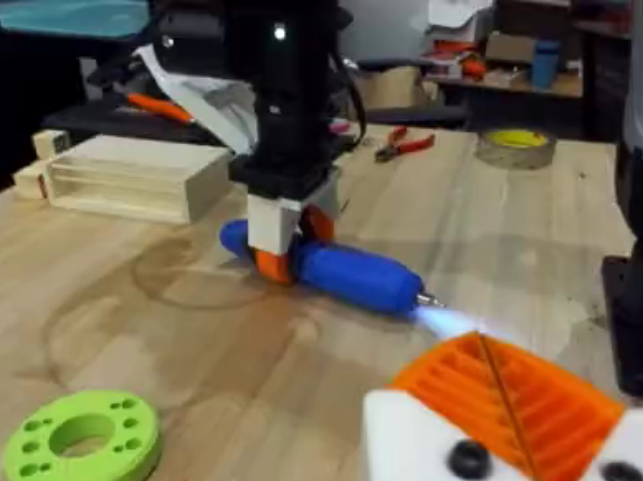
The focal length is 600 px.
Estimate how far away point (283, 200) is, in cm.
47.1
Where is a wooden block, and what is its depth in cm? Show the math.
Location: (136, 179)
Endpoints: (47, 169), (228, 189)
Size in the image = √((228 - 47)² + (189 - 169)²) = 182 px
Real size ≈ 20.6 cm
Distance from the camera = focal length · real size / size in the image = 600 · 20.6 / 182 = 67.9 cm
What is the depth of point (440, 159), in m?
0.831
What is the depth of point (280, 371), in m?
0.446
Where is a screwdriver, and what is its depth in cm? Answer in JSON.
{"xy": [367, 280], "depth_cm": 50.0}
